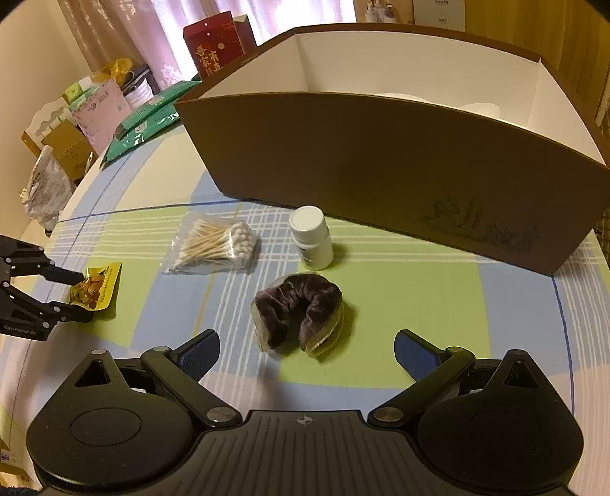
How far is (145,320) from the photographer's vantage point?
233mm

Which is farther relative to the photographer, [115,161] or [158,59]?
[158,59]

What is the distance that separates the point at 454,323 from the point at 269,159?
0.190 metres

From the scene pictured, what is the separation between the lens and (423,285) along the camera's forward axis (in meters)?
0.201

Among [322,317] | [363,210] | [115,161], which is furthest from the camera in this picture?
[115,161]

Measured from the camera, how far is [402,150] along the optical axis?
0.527 feet

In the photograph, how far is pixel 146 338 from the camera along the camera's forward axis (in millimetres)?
221

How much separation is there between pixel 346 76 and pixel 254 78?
14.8cm

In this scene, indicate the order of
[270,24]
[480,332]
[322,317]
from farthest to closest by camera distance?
[270,24] > [480,332] > [322,317]

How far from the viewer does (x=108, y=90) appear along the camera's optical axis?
0.917 metres

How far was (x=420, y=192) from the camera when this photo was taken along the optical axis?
18.3cm

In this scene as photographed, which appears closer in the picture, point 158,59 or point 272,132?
point 272,132

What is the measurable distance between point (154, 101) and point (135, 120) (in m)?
0.065

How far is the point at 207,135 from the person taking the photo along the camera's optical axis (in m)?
0.223

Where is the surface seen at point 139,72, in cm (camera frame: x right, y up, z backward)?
(-90.2, 104.4, -109.9)

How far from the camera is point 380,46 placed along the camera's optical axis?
0.286 metres

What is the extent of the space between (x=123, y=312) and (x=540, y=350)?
36.8 cm

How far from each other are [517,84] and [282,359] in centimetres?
41.4

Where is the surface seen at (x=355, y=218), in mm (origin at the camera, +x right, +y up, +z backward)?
(43, 39, -240)

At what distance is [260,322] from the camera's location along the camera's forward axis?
0.154 m

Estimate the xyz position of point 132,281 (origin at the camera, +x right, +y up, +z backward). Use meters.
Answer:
(-0.182, -0.019, -0.263)

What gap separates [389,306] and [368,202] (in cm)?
8.1

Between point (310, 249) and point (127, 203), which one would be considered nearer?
point (310, 249)
